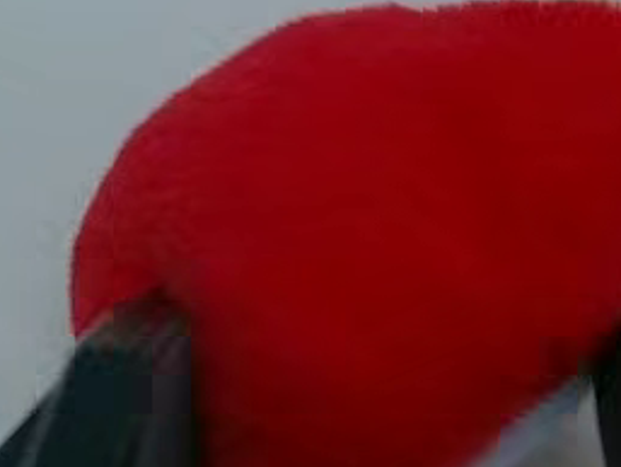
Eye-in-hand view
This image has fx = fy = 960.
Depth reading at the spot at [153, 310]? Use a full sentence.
The range from the camera to the spot at [153, 310] is 9cm.

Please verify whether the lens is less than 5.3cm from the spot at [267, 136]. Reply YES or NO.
NO

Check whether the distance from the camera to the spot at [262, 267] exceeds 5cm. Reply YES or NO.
YES

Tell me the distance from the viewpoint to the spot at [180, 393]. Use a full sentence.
The depth of the spot at [180, 393] is 8cm.

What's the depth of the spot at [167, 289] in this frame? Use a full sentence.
From where the picture was taken, the spot at [167, 289] is about 9cm away.

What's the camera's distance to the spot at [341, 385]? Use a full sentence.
The depth of the spot at [341, 385] is 8cm.

